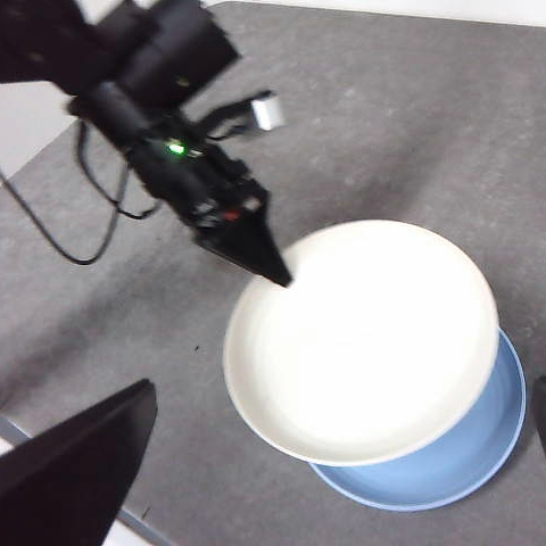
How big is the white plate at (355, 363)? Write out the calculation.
True size ≈ 18.9 cm
Edge pixels: (261, 435), (463, 253)
Apparent size = sqrt((463 - 261)^2 + (435 - 253)^2) = 272 px
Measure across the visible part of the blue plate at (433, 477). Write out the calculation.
True size ≈ 16.2 cm
Edge pixels: (356, 501), (525, 385)
Apparent size = sqrt((525 - 356)^2 + (501 - 385)^2) = 205 px
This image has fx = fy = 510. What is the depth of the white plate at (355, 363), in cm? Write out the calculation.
Depth = focal length * true size / apparent size = 510 * 18.9 / 272 = 35.4 cm
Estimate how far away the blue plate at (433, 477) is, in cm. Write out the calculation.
Depth = focal length * true size / apparent size = 510 * 16.2 / 205 = 40.3 cm
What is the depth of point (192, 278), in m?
0.583
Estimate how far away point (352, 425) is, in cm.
35.1
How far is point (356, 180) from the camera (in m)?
0.622
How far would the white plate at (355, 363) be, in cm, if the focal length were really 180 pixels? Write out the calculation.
Depth = focal length * true size / apparent size = 180 * 18.9 / 272 = 12.5 cm
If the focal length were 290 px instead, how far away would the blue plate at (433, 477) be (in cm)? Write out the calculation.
Depth = focal length * true size / apparent size = 290 * 16.2 / 205 = 22.9 cm
